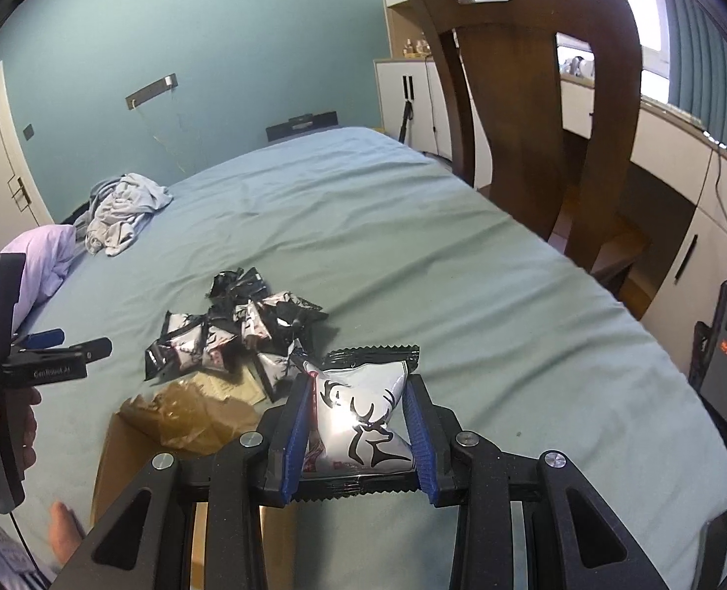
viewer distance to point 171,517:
1.7 inches
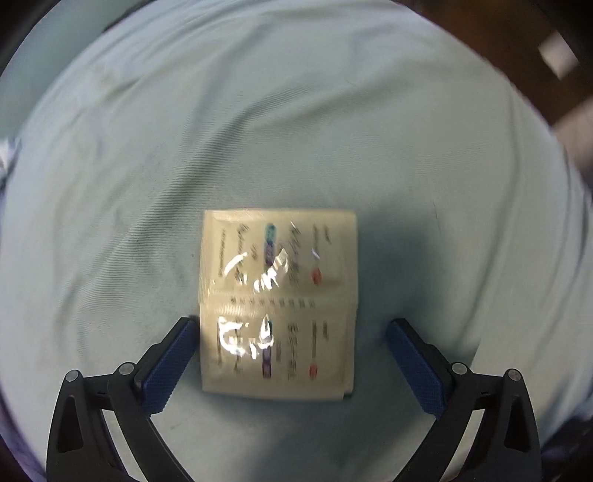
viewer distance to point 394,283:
3.9 inches
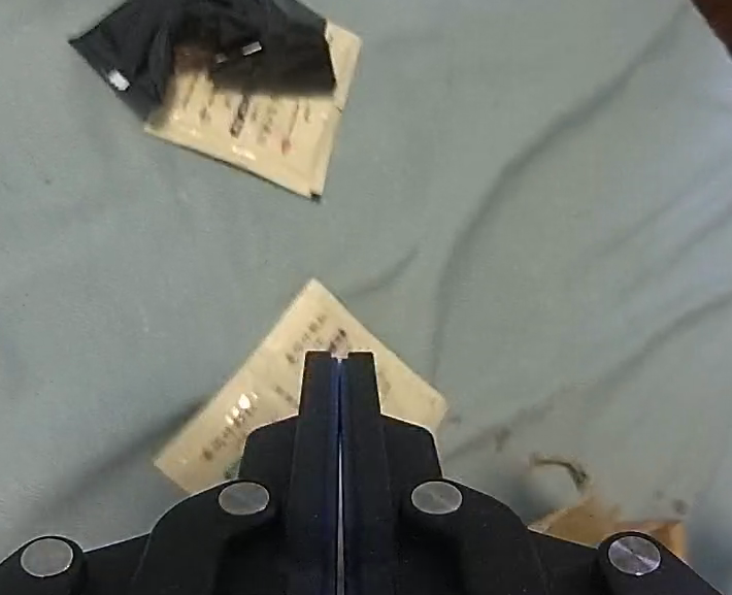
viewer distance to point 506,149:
12.1 inches
